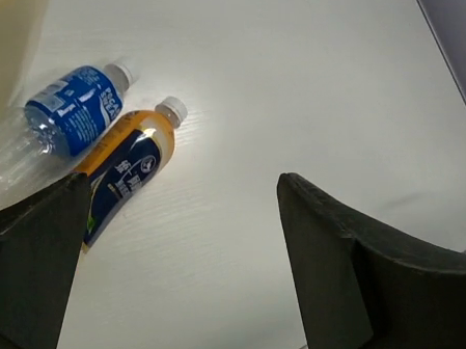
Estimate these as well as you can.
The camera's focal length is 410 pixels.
### What left-right shift would put the TCP in line with the orange bottle located at column 128, row 170? A rough figure will do.
Left by 5 centimetres.

### Where does the blue-labelled bottle located at column 65, row 114 sit laterally compared with the fingertips? A rough figure will do.
Left by 11 centimetres.

### How far forward until the jaws are level with the orange bottle located at column 128, row 170? A rough figure will do.
12 centimetres.

